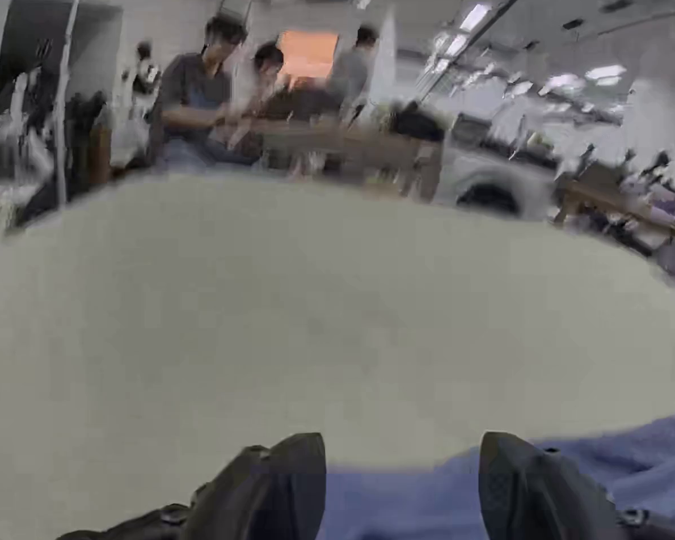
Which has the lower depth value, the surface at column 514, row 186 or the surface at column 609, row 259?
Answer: surface at column 609, row 259
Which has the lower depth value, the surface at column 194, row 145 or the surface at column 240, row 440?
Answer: surface at column 240, row 440
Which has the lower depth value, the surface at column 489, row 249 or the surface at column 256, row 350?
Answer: surface at column 256, row 350
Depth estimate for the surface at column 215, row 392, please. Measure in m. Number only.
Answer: 0.261
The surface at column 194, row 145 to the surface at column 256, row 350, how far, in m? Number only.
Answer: 1.577
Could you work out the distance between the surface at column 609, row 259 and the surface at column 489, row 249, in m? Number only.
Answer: 0.550
